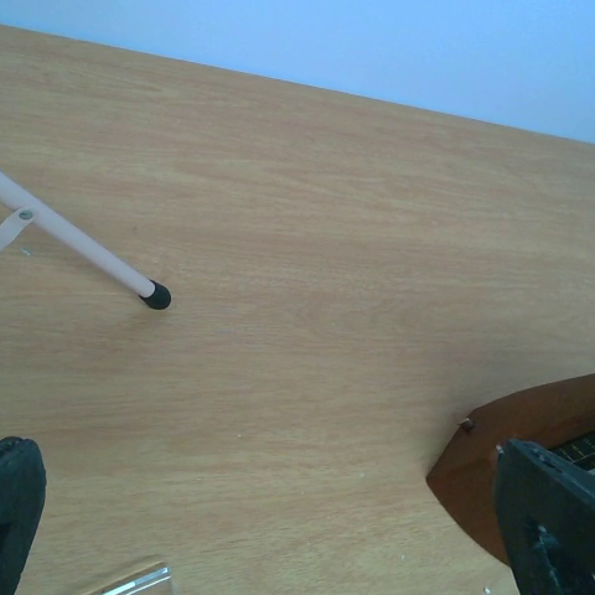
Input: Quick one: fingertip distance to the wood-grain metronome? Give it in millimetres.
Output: Roughly 296 millimeters.
